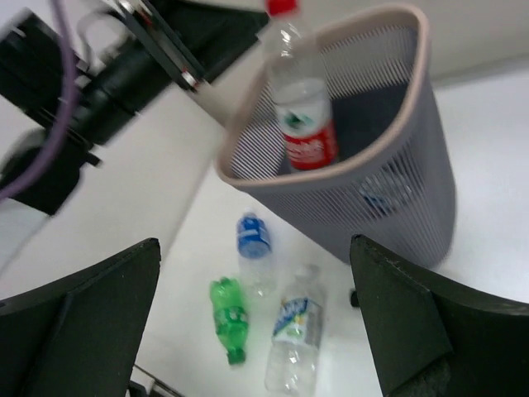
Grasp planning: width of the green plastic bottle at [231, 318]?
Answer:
It measures about 6.2 centimetres.
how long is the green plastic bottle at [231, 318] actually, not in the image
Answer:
Looks like 16.1 centimetres.
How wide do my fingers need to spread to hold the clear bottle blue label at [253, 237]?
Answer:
About 6.5 centimetres across.
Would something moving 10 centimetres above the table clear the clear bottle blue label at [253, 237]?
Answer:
Yep
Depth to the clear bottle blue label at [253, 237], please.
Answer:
Depth: 66.4 centimetres.
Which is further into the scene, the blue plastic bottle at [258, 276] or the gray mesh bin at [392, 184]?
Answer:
Probably the blue plastic bottle.
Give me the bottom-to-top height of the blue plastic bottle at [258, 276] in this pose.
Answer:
I'd say 5.9 centimetres.
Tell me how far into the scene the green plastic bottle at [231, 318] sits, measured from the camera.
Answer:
Its depth is about 60.1 centimetres.
